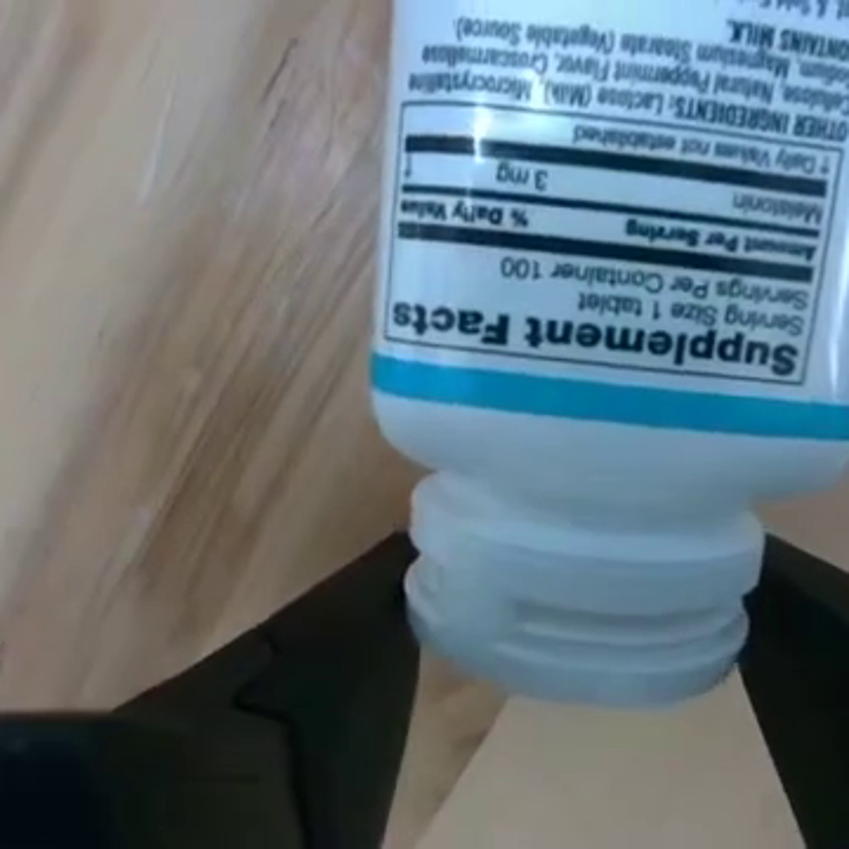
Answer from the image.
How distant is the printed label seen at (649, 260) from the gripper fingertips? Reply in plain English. 56 millimetres, roughly.
